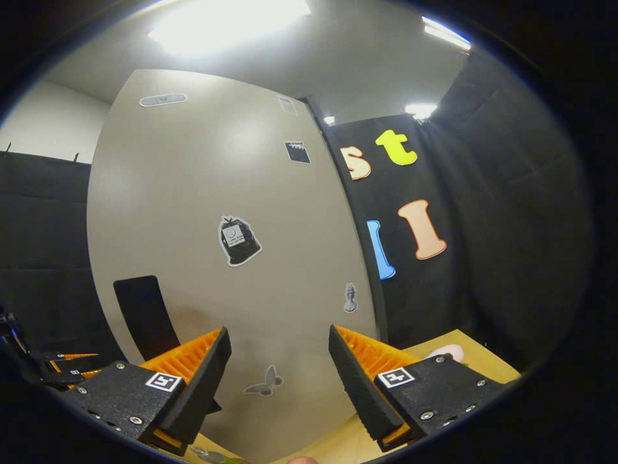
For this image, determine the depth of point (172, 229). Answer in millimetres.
approx. 140 millimetres
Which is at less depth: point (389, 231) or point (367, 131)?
point (389, 231)
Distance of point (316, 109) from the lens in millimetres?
approx. 398 millimetres
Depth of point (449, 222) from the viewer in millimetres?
approx. 860 millimetres
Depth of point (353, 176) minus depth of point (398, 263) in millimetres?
approx. 195 millimetres
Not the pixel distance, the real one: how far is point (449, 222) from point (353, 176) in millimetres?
approx. 570 millimetres
